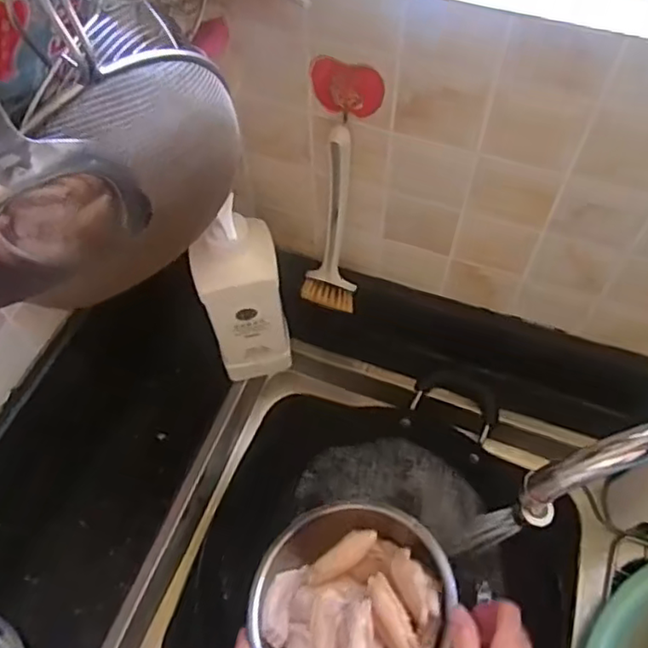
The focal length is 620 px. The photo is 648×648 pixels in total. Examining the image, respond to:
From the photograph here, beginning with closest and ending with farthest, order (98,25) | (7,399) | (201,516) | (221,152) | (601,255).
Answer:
(98,25)
(221,152)
(601,255)
(7,399)
(201,516)

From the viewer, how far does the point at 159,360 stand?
2.516 ft

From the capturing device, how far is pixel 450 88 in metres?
0.464

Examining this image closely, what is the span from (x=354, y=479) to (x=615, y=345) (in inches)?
13.02

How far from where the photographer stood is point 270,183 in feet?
2.074

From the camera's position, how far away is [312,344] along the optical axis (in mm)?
775

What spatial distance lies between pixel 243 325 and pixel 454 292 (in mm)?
228

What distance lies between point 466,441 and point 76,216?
54.8 centimetres

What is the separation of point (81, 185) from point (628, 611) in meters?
0.645

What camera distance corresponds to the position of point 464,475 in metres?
0.741

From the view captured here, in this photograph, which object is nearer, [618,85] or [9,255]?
[9,255]

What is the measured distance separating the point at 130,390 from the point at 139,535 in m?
0.162

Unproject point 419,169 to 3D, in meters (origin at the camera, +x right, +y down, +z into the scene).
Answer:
(0.086, -0.139, 0.546)

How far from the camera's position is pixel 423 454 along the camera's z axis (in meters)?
0.757

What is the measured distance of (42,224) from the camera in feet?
0.982

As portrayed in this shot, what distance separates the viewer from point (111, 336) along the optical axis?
73.4cm

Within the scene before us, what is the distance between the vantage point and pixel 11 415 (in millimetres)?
643

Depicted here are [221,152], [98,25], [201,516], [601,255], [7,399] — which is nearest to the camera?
[98,25]

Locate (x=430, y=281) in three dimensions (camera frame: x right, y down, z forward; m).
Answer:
(0.116, -0.048, 0.673)

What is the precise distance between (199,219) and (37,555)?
0.474 m

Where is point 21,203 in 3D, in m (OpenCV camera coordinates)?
(-0.136, -0.055, 0.280)

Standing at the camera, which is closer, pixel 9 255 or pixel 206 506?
pixel 9 255

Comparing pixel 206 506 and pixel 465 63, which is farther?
pixel 206 506
